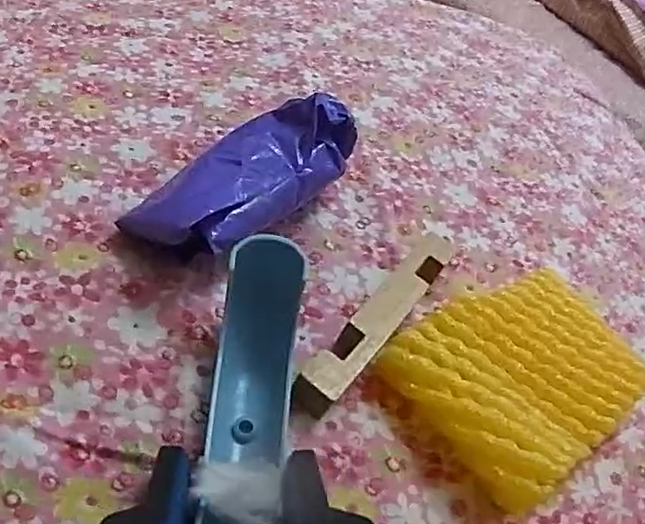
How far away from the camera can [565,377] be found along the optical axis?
0.156 m

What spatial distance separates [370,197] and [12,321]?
0.401 feet

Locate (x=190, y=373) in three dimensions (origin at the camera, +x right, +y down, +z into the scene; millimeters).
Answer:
(-32, 27, 136)

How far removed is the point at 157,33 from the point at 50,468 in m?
0.191

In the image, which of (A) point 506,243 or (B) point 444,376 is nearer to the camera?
(B) point 444,376

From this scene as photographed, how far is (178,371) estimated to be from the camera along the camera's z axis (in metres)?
0.136

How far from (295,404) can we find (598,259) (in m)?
0.154

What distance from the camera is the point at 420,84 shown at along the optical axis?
0.868 ft

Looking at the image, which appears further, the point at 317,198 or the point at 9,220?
the point at 317,198

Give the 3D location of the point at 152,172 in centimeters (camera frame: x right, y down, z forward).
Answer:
(-5.3, -2.9, 17.8)

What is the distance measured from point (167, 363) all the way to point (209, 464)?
3.3 centimetres

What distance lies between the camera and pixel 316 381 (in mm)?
135

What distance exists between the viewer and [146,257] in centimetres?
15.5

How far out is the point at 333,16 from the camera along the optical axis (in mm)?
287

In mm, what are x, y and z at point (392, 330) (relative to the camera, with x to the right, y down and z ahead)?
(18, 18, 152)

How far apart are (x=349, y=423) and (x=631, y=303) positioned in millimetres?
143

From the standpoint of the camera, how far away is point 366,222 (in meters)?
0.192

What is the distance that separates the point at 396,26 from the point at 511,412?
9.34 inches

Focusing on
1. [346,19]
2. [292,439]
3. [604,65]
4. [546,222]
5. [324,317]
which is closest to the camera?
[292,439]

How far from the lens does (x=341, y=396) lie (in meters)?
0.146

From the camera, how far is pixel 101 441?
11.8cm

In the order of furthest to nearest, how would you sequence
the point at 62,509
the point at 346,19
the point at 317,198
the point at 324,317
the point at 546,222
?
the point at 346,19
the point at 546,222
the point at 317,198
the point at 324,317
the point at 62,509

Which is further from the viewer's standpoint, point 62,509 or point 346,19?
point 346,19
